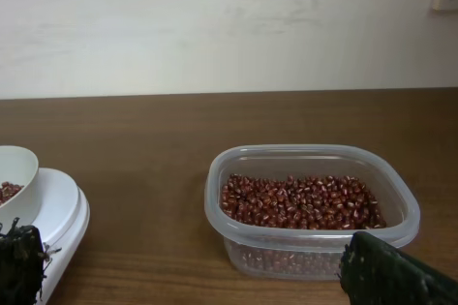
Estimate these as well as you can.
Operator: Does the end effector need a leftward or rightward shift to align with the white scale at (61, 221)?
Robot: left
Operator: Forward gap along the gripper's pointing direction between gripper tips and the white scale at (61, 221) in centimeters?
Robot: 16.0 centimetres
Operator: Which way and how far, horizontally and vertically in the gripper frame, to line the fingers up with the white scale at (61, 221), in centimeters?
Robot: left 12.9 centimetres and down 12.9 centimetres
